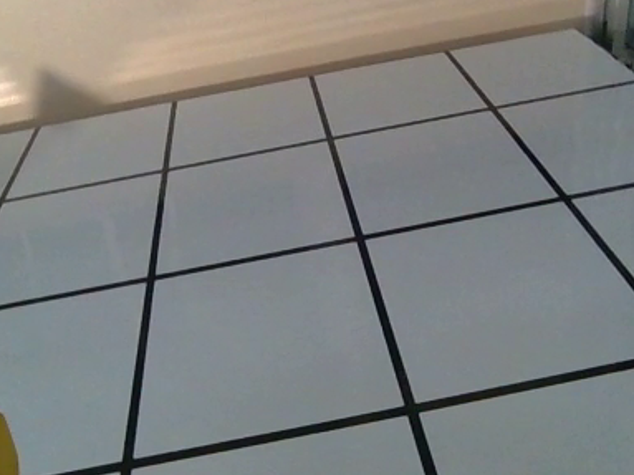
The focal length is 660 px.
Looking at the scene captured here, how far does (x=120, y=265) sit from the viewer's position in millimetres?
320

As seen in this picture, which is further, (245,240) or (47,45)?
(47,45)

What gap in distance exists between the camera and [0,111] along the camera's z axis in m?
0.482

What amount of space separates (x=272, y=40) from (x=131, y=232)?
0.210 m

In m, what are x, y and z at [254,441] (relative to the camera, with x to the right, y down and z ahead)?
(-0.022, 0.070, 0.230)

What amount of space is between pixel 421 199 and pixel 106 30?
0.275 m

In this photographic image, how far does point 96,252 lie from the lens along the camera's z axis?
0.330 meters

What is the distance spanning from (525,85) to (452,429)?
10.45 inches

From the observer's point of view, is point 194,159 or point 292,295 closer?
point 292,295

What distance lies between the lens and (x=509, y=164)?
1.126 feet

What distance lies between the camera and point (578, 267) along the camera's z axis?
0.904 feet

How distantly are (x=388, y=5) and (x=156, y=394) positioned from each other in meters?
0.343

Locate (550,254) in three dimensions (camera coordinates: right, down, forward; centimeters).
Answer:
(10.1, 0.7, 28.5)

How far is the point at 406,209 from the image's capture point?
32.5cm

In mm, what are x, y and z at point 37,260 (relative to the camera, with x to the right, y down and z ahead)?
(-142, 12, 332)

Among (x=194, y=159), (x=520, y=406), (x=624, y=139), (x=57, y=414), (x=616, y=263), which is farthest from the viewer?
(x=194, y=159)

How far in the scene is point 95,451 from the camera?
23.5cm

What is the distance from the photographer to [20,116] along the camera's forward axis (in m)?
0.485

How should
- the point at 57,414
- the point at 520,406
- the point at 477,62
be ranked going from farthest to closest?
the point at 477,62
the point at 57,414
the point at 520,406

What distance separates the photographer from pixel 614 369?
0.760ft

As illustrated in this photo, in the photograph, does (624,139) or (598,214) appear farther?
(624,139)

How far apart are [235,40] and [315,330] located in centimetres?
28.4

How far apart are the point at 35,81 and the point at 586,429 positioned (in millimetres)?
430
